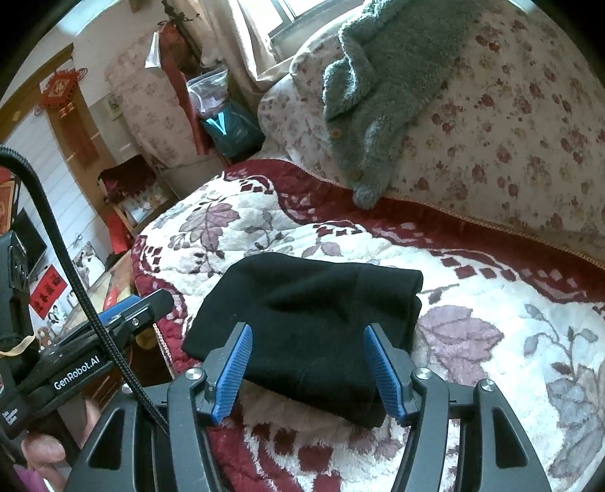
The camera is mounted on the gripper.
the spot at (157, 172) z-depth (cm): 112.1
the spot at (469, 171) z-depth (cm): 29.3
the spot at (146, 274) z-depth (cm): 43.6
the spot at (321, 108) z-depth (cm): 52.0
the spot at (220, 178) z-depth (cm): 67.4
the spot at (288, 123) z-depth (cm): 62.5
